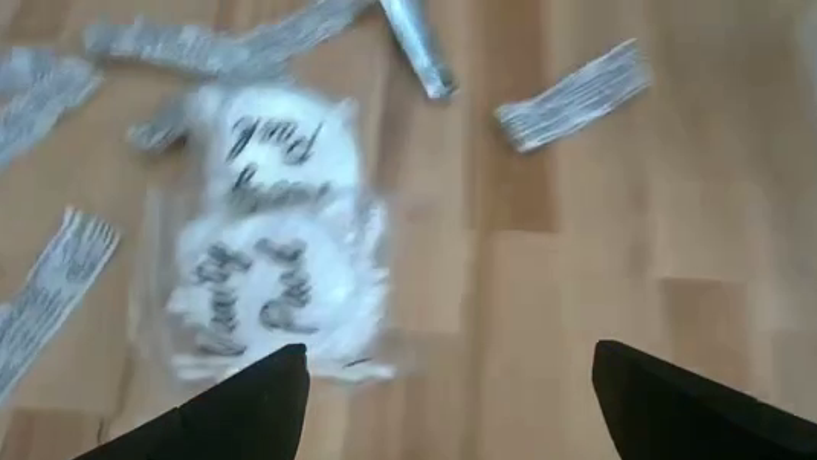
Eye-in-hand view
In the gripper's own frame, where vertically is the small silvery tube near x=428, y=54 compared with the gripper's line of pointing, in inches? No need to be exact. up 3 inches
Is the small silvery tube near x=428, y=54 still farther away than 20 inches along the line the tool tip is pointing? Answer yes or no. no
